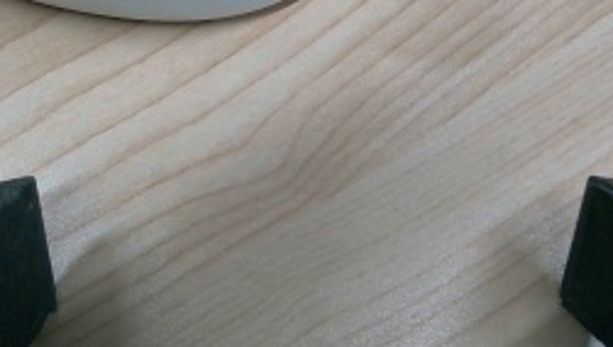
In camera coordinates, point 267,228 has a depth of 99 mm.
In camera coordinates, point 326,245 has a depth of 98 mm.
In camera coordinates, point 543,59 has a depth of 122 mm.
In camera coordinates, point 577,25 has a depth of 127 mm.
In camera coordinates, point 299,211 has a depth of 101 mm.
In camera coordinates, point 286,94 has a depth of 112 mm.
